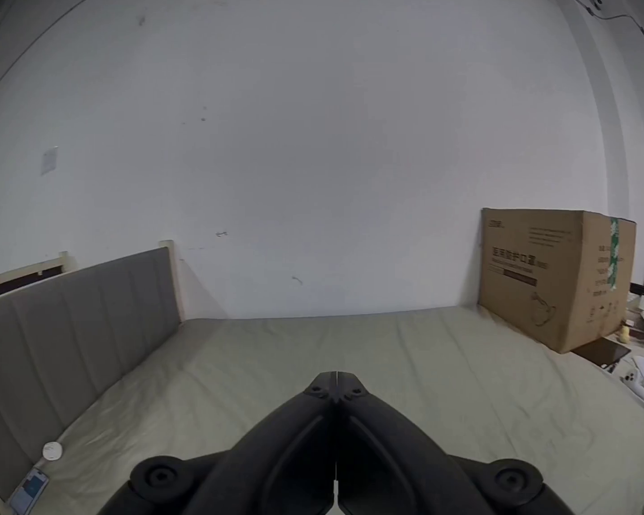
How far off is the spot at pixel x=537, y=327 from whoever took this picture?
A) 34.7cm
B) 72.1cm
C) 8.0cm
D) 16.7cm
B
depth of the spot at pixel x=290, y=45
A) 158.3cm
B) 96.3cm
B
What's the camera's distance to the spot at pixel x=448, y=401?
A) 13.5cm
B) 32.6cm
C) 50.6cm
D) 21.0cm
C
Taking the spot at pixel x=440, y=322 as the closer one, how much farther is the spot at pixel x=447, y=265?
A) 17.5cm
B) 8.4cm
A
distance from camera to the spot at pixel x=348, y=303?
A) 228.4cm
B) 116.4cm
B
